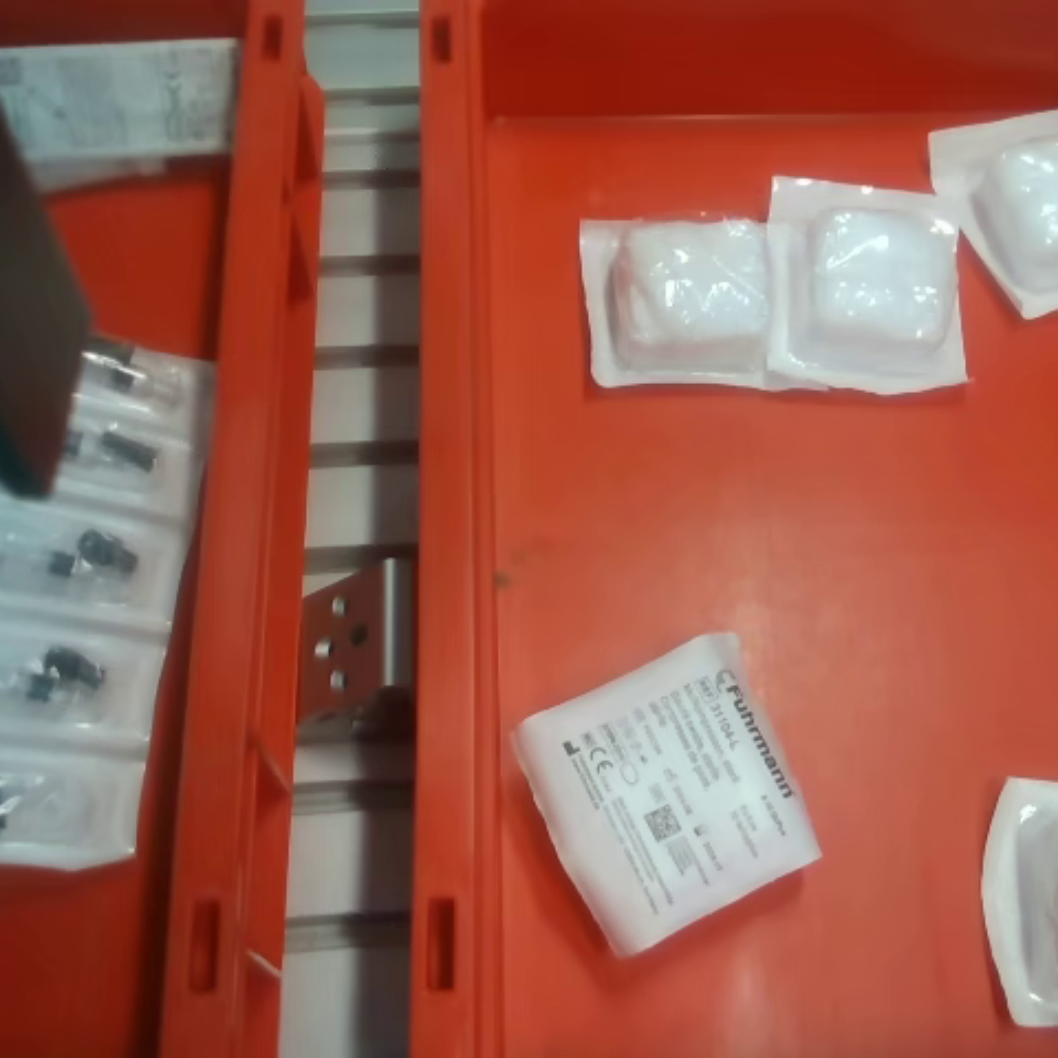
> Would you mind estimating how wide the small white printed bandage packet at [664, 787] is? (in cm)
About 7.2 centimetres across.
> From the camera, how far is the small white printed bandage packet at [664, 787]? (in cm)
Around 38.5 centimetres.
